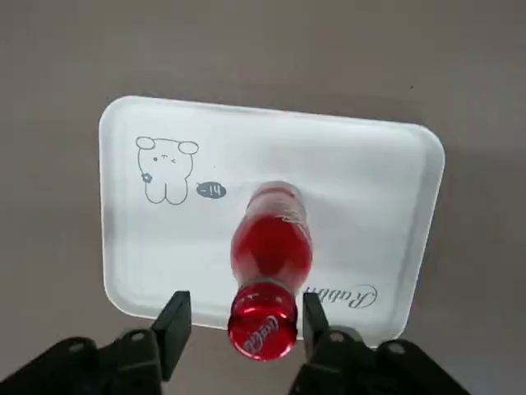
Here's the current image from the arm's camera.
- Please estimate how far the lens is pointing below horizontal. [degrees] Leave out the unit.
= 76
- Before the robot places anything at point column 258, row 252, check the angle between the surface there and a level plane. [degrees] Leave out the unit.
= 71
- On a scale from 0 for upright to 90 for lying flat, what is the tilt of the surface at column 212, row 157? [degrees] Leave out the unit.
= 90
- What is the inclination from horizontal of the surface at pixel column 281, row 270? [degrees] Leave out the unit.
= 77
